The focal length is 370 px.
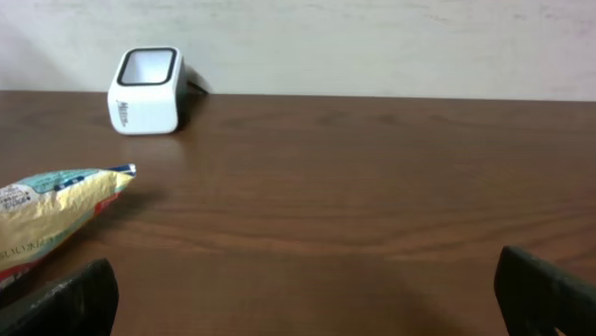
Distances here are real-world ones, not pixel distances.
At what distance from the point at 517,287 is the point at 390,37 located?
1.687ft

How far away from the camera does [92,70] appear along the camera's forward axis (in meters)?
0.608

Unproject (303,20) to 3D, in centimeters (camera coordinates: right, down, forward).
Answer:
(0.8, -21.8, 53.8)

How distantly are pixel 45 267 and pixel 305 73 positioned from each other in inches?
16.65

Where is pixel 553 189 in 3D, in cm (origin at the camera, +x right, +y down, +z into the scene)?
(26.7, 2.3, 38.7)

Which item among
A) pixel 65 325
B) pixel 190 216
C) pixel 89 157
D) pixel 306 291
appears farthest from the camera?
pixel 89 157

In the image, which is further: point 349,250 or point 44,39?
point 44,39

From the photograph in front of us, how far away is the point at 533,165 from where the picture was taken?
42.5 centimetres

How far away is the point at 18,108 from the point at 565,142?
0.791 metres

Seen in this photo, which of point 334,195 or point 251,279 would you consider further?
point 334,195

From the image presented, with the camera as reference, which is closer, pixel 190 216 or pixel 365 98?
pixel 190 216

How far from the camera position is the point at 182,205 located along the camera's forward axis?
373 mm

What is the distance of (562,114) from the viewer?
53.7cm

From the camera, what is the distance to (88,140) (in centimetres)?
48.6

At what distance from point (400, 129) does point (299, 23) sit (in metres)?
0.214

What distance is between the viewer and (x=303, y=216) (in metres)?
0.359

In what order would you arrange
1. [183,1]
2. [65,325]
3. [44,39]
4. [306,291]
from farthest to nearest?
1. [44,39]
2. [183,1]
3. [306,291]
4. [65,325]

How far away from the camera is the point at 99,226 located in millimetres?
349

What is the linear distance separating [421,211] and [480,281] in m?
0.087

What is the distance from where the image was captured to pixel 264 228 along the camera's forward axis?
0.344 m

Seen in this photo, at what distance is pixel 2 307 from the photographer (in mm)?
277

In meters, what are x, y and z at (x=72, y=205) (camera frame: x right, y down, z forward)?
(-0.178, 0.030, 0.293)

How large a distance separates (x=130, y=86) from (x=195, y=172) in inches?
6.08
